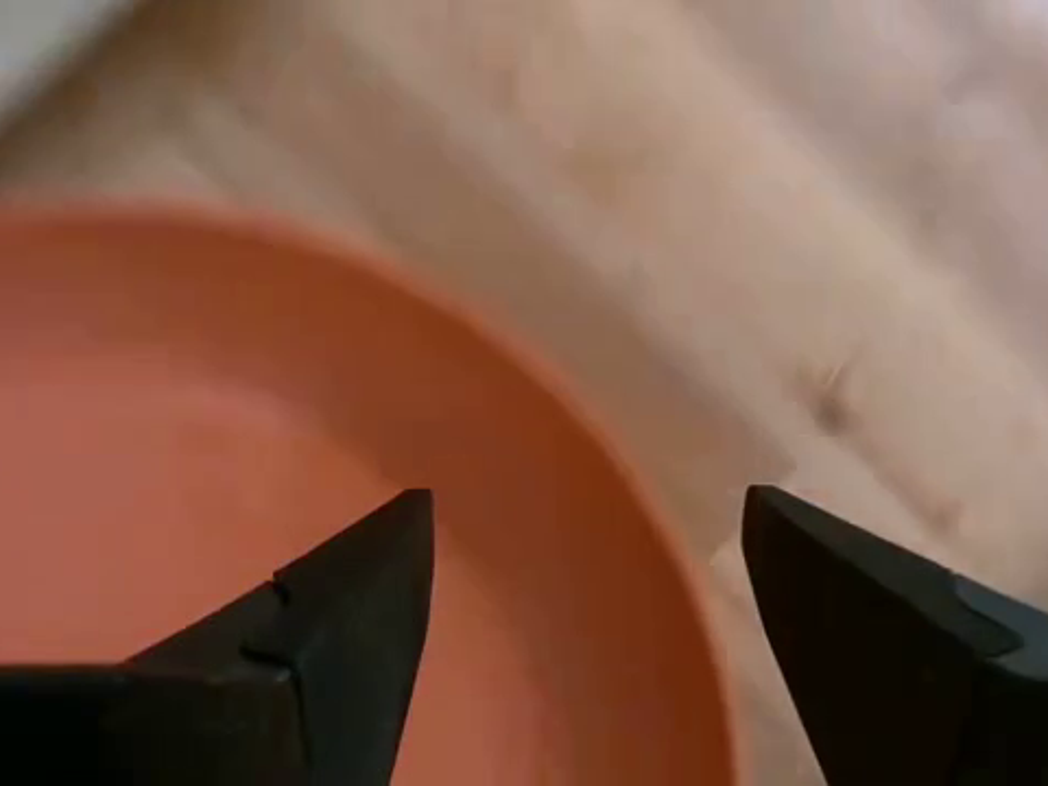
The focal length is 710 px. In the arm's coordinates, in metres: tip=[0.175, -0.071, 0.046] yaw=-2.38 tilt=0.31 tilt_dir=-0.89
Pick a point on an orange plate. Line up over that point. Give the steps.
Orange plate: pixel (136, 389)
Going straight down, the gripper lands at: (569, 458)
Gap right in the picture: about -0.100 m
Gap up in the picture: about 0.015 m
Picture right, in the arm's axes = (cos(yaw), sin(yaw)) = (cos(-2.38), sin(-2.38)) = (-0.724, -0.690)
Picture up, in the arm's axes = (-sin(yaw), cos(yaw)) = (0.690, -0.724)
Move = gap right * picture right + gap up * picture up = -0.100 * (-0.724, -0.690) + 0.015 * (0.690, -0.724) = (0.083, 0.058) m
Target = tip + move = (0.175, -0.071) + (0.083, 0.058) = (0.258, -0.013) m
Distance to move = sqrt(0.083^2 + 0.058^2) = 0.101 m
Lined up before the move (within 0.02 m)? 0.101 >= 0.02, so no
